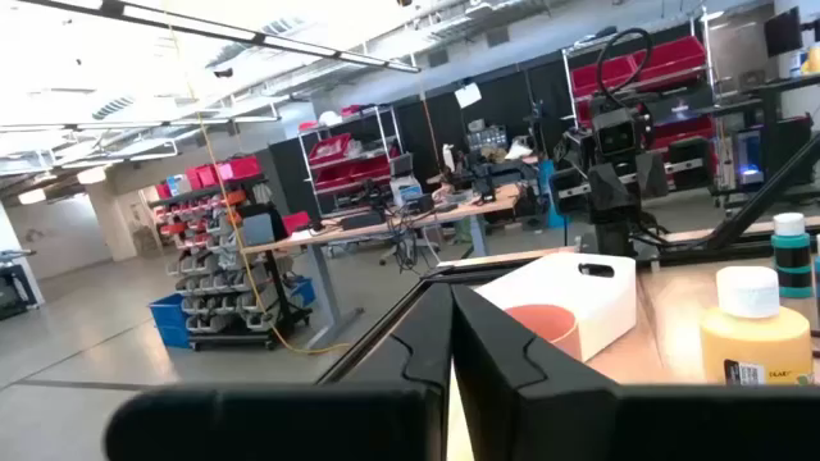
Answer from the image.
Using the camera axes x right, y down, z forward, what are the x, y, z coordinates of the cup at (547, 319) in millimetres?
(109, 69, 337)
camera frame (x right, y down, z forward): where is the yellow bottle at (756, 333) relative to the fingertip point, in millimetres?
(176, 35, 113)
